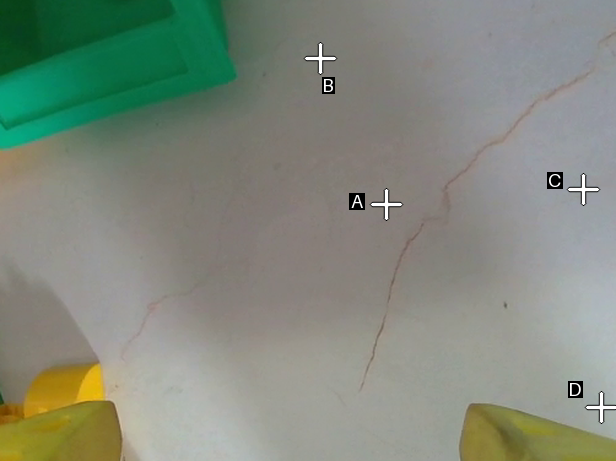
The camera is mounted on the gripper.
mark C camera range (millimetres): 178
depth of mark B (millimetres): 207
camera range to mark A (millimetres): 196
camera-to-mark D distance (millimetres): 172
